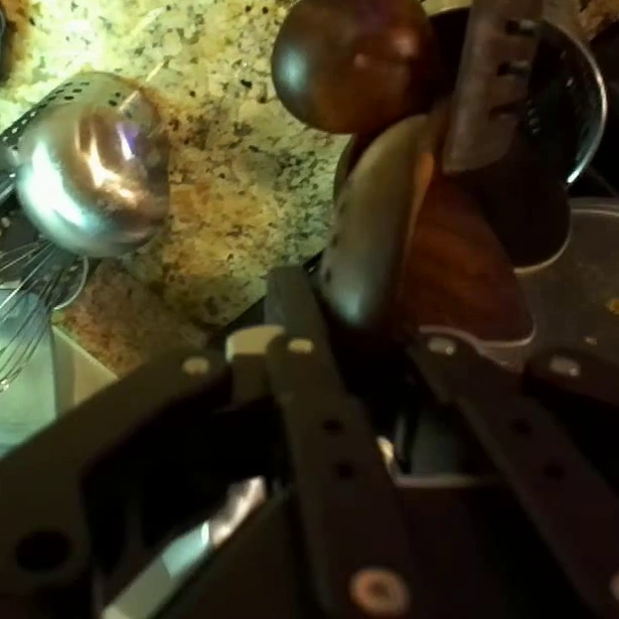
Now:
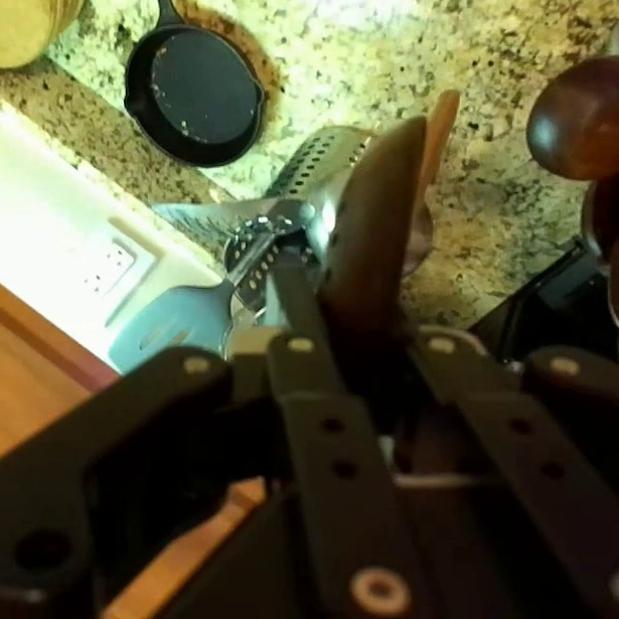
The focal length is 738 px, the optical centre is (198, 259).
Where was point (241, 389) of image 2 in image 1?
on the gripper
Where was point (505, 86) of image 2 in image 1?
hidden
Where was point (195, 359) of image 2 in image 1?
on the gripper
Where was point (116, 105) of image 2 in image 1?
out of view
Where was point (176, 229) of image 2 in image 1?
out of view
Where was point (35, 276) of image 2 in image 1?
out of view
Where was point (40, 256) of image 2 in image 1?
out of view
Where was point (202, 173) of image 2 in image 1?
out of view
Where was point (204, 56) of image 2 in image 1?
out of view
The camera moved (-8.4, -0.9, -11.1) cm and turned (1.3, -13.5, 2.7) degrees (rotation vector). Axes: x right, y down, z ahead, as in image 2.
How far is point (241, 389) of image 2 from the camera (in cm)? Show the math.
Match in image 1: it moves with the camera, so can't triangulate
Depth by eye ≈ 12.2 cm
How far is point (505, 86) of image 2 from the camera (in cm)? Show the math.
Match in image 1: hidden, so can't triangulate
Depth by eye ≈ 64.5 cm
